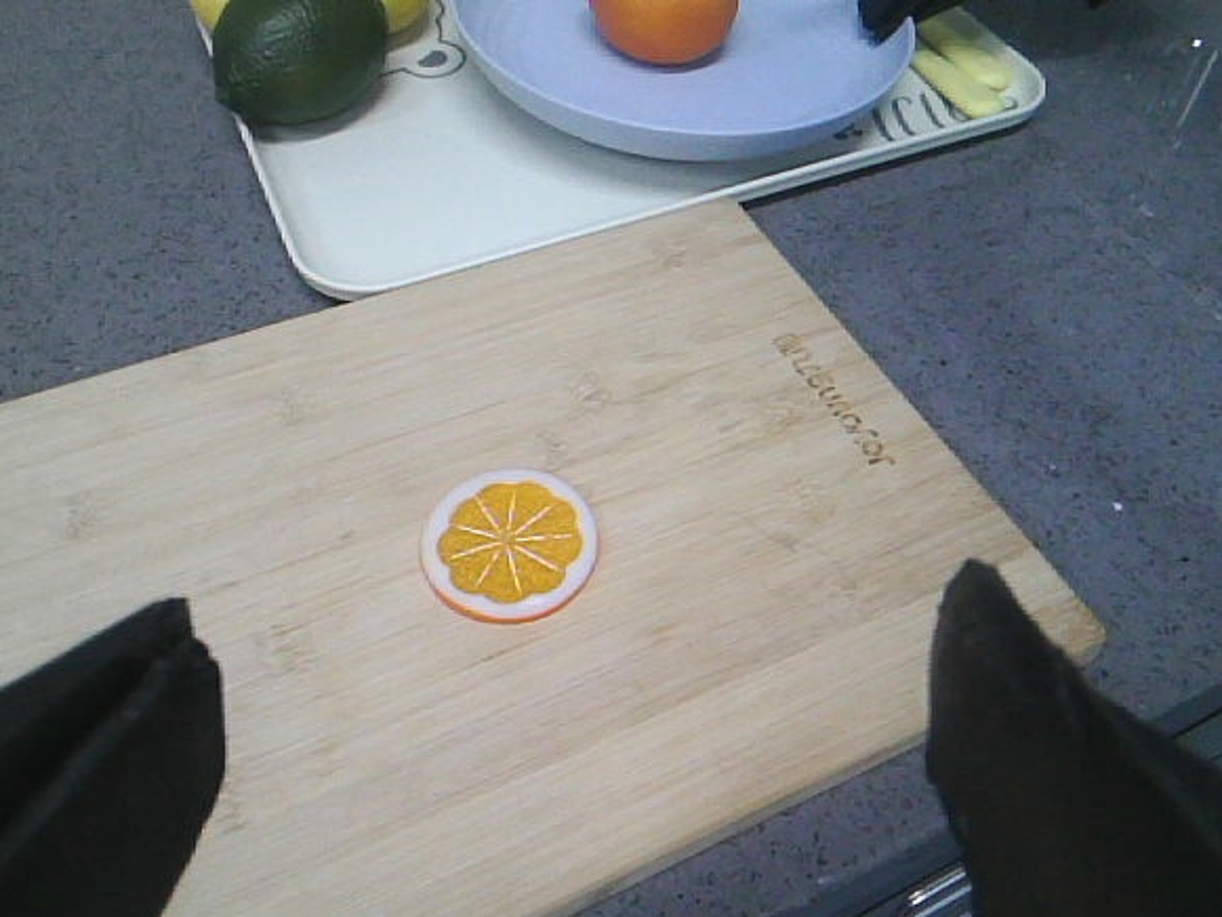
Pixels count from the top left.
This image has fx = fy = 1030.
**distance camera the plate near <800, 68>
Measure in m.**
0.54 m

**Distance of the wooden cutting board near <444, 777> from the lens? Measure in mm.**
288 mm

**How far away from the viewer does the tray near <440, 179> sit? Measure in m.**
0.48 m

